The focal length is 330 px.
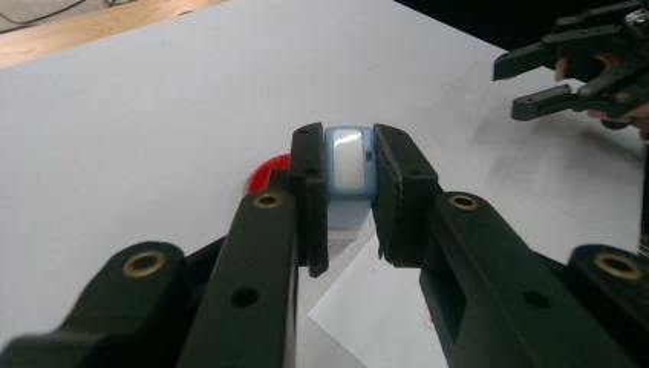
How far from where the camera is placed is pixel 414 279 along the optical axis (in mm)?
213

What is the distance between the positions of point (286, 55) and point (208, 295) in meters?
0.34

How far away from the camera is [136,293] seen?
54 millimetres

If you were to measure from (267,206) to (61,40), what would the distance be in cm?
38.9

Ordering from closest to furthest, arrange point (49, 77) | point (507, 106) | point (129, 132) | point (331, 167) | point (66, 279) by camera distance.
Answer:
point (331, 167) < point (66, 279) < point (129, 132) < point (49, 77) < point (507, 106)

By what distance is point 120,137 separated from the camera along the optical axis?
25.1 centimetres

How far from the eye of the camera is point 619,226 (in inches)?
10.77

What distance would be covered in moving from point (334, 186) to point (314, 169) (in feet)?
0.05

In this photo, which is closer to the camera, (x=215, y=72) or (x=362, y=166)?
(x=362, y=166)

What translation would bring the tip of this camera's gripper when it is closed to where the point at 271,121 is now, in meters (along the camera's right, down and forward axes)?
(-0.051, -0.049, 0.180)

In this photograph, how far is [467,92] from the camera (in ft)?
1.21

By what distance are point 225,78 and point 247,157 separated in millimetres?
103

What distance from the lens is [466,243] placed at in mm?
65

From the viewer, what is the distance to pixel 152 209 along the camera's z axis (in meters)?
0.22

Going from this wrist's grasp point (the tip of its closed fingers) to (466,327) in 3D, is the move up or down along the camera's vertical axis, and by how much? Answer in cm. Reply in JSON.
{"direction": "down", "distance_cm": 3.2}

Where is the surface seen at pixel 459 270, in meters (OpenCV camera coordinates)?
(0.027, 0.017, 0.066)

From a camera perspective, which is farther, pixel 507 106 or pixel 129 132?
pixel 507 106

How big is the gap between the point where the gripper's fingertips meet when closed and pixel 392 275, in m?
0.13

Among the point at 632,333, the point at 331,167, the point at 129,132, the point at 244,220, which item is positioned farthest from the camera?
the point at 129,132

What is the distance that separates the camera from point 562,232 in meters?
0.26

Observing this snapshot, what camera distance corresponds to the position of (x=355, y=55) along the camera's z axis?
38.1 centimetres

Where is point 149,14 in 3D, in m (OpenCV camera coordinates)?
(-0.206, -0.198, 0.386)

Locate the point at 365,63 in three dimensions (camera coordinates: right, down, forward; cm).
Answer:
(4.5, -13.5, 37.3)

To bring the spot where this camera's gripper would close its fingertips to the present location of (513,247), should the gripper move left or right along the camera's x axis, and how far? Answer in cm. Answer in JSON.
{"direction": "right", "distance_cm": 3.2}

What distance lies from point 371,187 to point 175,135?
0.685ft

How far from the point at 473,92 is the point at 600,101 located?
5.18 inches
